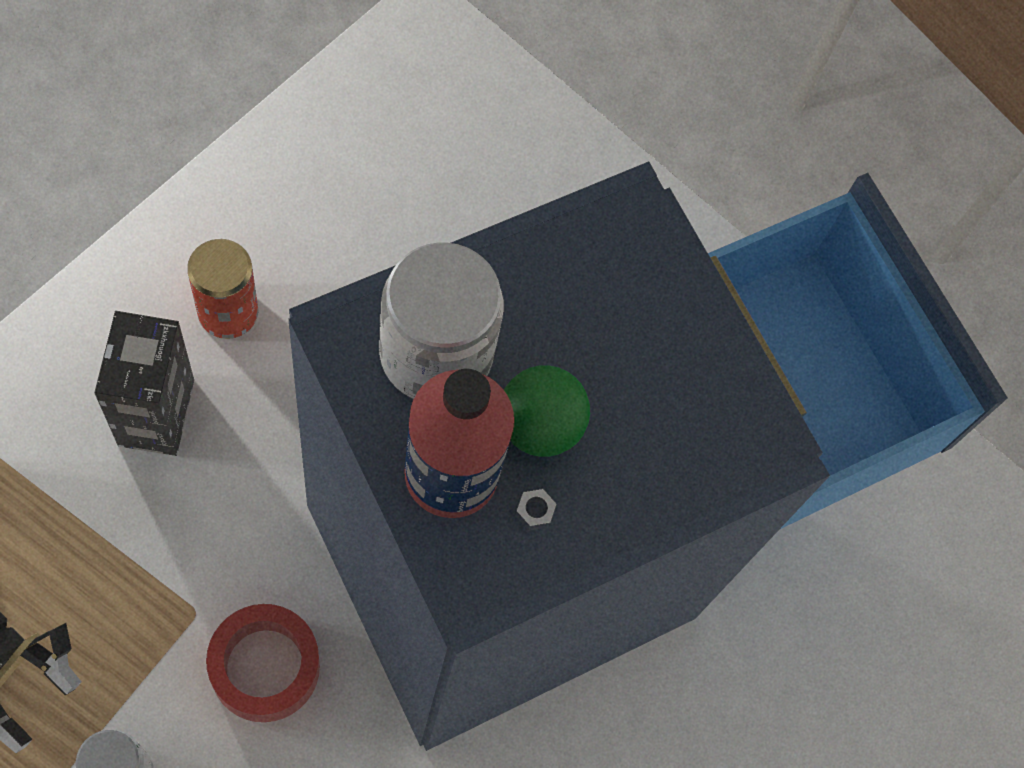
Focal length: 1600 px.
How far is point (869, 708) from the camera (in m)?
1.67
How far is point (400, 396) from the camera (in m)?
1.20
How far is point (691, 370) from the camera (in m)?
1.23
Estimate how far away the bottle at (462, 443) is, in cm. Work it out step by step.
True size ≈ 6.6 cm
Opposite edges: (408, 437), (507, 448)
Size in pixels = √((507 - 408)² + (448 - 437)²) = 100 px
Depth = focal length · true size / size in pixels = 1600 · 6.6 / 100 = 105.6 cm
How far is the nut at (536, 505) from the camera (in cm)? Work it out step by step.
True size ≈ 3.2 cm
Opposite edges: (528, 530), (542, 489)
Size in pixels = √((542 - 528)² + (530 - 489)²) = 43 px
Depth = focal length · true size / size in pixels = 1600 · 3.2 / 43 = 119.1 cm
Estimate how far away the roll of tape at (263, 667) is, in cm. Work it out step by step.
True size ≈ 11.5 cm
Opposite edges: (263, 604), (263, 721)
Size in pixels = 721 - 604 = 117 px
Depth = focal length · true size / size in pixels = 1600 · 11.5 / 117 = 157.3 cm
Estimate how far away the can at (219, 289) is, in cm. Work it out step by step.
True size ≈ 6.3 cm
Opposite edges: (193, 295), (254, 282)
Size in pixels = √((254 - 193)² + (295 - 282)²) = 62 px
Depth = focal length · true size / size in pixels = 1600 · 6.3 / 62 = 162.6 cm
